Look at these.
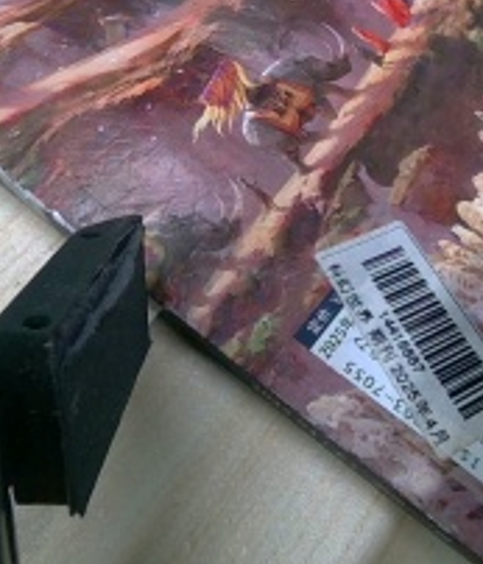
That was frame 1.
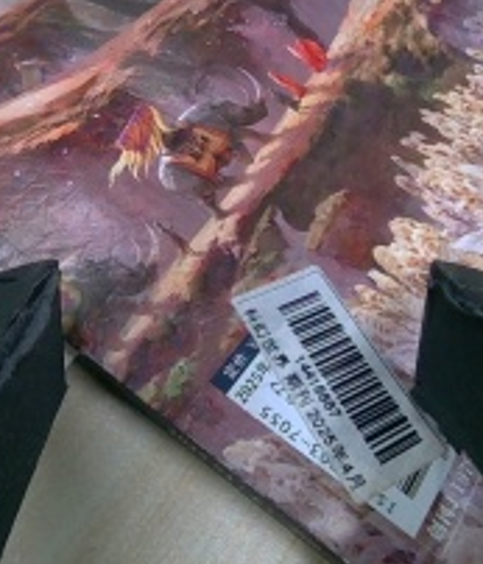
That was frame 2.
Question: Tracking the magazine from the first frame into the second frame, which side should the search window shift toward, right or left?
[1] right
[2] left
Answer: [2] left

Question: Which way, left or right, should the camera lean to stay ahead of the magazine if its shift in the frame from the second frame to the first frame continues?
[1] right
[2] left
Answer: [1] right

